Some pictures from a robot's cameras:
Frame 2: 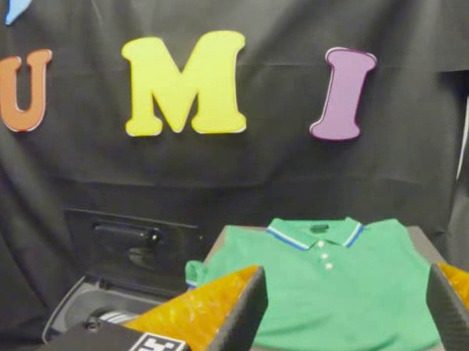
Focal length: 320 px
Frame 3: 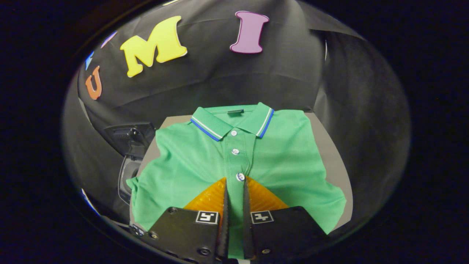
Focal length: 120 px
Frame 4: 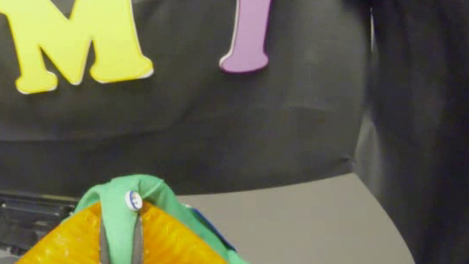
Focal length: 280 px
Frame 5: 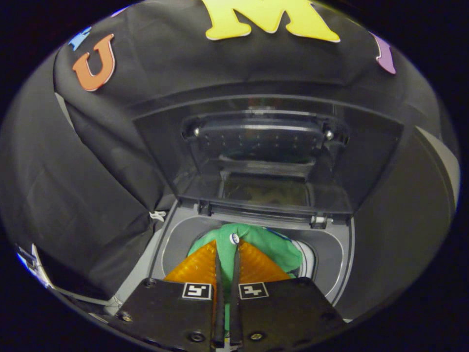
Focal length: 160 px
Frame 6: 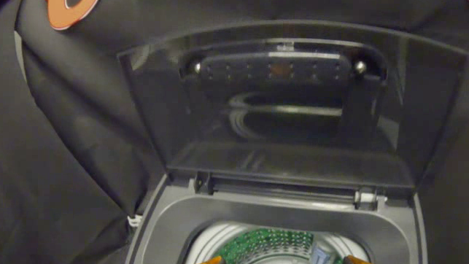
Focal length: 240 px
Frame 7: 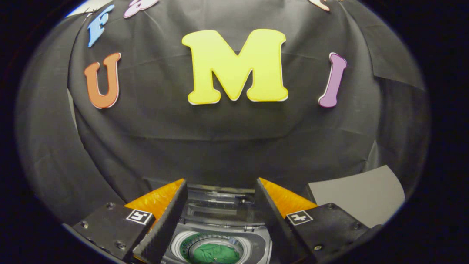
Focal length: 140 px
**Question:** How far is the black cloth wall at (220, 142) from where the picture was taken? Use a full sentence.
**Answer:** The camera is separated from the black cloth wall at (220, 142) by 59.7 cm.

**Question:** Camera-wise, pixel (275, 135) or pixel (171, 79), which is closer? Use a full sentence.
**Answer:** Looking at pixel (275, 135) and pixel (171, 79), what sits nearer the lens is pixel (171, 79).

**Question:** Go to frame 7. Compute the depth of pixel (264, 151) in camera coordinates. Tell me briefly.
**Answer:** Pixel (264, 151) has a depth from the camera of 64.2 cm.

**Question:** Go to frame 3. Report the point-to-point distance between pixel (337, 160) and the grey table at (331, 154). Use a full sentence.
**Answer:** As the crow flies, pixel (337, 160) to the grey table at (331, 154) is 2.2 cm.

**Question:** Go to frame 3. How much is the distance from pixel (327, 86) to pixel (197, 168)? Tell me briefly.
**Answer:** Pixel (327, 86) and pixel (197, 168) sit about 62.6 cm from each other.

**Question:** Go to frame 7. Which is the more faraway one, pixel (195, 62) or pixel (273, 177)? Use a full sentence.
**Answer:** Given pixel (195, 62) and pixel (273, 177), the farther one from the lens is pixel (273, 177).

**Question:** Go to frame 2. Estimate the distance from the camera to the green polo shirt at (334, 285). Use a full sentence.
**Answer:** The estimated depth of the green polo shirt at (334, 285) from the camera is 40.4 cm.

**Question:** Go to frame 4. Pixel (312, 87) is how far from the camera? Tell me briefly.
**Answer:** The camera sees pixel (312, 87) at a depth of 80.9 cm.

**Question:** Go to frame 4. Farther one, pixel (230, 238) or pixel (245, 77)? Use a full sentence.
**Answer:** When pixel (230, 238) and pixel (245, 77) are compared by camera distance, the farther is pixel (245, 77).

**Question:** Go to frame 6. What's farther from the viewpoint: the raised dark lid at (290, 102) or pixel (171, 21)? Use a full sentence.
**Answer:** Between pixel (171, 21) and the raised dark lid at (290, 102), the one that lies farther from the camera is pixel (171, 21).

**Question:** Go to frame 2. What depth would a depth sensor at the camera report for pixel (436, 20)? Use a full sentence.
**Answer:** Seen from the camera, pixel (436, 20) lies at a depth of 67.2 cm.

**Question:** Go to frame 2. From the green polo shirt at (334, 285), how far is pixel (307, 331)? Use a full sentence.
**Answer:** A string stretched from the green polo shirt at (334, 285) to pixel (307, 331) would measure 10.1 cm.

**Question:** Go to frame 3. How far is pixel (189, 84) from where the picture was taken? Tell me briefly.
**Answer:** From the lens, pixel (189, 84) is about 50.7 cm away.

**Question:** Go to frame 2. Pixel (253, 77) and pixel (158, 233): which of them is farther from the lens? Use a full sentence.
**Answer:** Of pixel (253, 77) and pixel (158, 233), the camera is farther from pixel (253, 77).

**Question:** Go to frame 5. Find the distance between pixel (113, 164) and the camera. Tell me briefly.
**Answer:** In camera coordinates, pixel (113, 164) has a depth of 74.2 cm.

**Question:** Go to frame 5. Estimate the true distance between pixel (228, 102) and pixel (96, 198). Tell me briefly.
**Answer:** The Euclidean distance from pixel (228, 102) to pixel (96, 198) measures 99.8 cm.

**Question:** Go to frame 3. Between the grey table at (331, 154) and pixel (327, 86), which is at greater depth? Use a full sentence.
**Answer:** Looking at the grey table at (331, 154) and pixel (327, 86), the one further back is pixel (327, 86).

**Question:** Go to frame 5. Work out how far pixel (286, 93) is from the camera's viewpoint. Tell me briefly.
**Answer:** The range from the camera to pixel (286, 93) is 40.5 cm.

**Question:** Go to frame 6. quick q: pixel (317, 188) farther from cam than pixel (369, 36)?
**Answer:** yes

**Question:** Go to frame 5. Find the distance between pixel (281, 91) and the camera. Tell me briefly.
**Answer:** The depth of pixel (281, 91) is 40.1 cm.

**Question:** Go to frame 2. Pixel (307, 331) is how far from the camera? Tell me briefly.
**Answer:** Pixel (307, 331) lies at roughly 32.7 cm from the camera.

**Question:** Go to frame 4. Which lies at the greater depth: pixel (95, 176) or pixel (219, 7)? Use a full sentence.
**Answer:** Between pixel (219, 7) and pixel (95, 176), the one that lies farther from the camera is pixel (95, 176).

